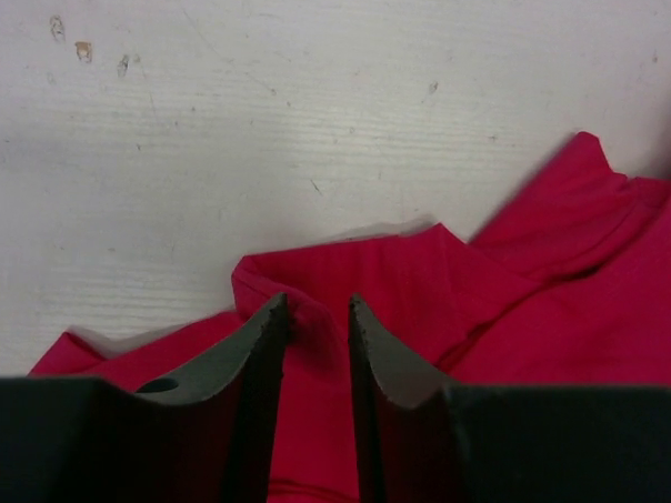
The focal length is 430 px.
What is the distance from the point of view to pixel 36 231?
165mm

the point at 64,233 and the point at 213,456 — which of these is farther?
the point at 64,233

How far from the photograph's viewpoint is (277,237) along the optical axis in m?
0.180

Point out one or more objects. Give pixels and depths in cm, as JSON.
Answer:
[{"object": "red cloth", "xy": [441, 292], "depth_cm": 18.6}]

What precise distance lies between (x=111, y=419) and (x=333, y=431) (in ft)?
0.525

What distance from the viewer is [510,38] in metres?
0.178

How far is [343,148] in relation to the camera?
0.177 meters

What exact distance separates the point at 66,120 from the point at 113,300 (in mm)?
71

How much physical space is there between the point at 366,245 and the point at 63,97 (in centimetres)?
12.7

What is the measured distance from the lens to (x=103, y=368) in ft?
0.557

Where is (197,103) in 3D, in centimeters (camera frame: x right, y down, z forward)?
(-5.3, -5.6, 16.5)

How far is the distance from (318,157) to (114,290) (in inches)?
3.87

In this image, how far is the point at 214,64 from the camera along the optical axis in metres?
0.163

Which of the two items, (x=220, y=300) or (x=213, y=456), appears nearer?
(x=213, y=456)

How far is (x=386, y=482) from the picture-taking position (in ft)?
0.204

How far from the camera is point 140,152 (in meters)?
0.165

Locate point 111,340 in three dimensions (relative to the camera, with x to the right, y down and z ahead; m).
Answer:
(-0.092, 0.037, 0.178)
